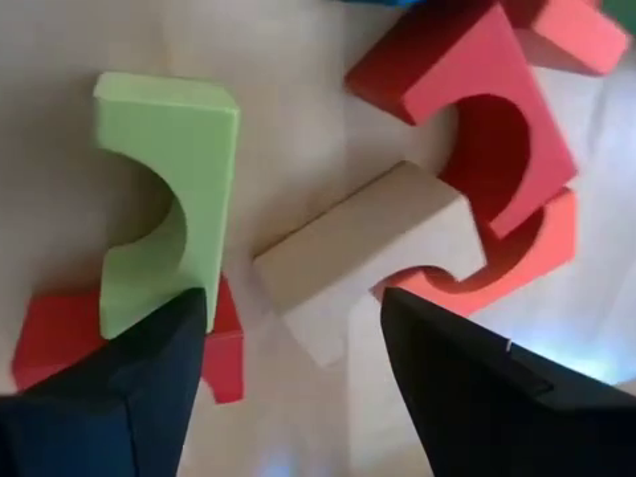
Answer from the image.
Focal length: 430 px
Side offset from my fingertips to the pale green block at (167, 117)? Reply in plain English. I'd say 3 cm to the left.
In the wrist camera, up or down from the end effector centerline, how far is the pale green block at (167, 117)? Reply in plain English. Target offset 5 cm up.
